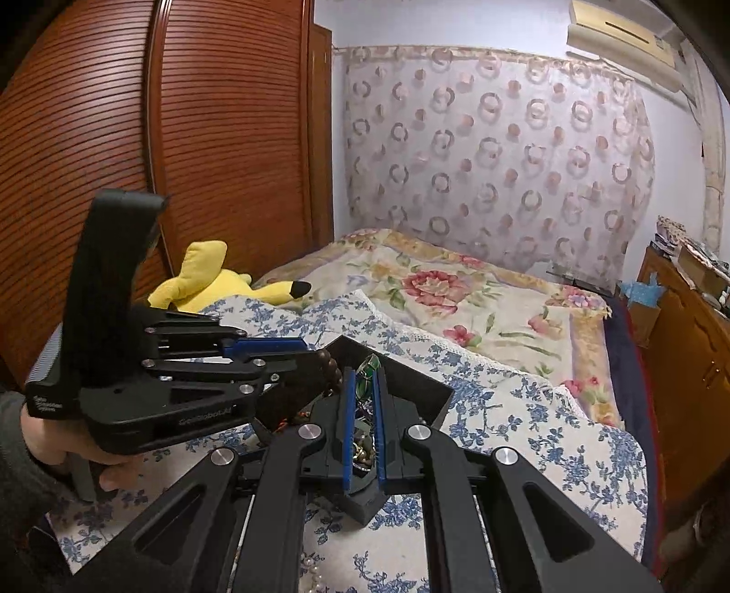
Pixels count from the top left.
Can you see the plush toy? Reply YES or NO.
YES.
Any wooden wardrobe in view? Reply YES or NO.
YES.
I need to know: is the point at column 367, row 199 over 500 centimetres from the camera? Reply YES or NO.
NO.
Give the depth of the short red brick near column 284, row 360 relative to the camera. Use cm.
No short red brick in this image.
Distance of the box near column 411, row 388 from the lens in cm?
25.2 centimetres.
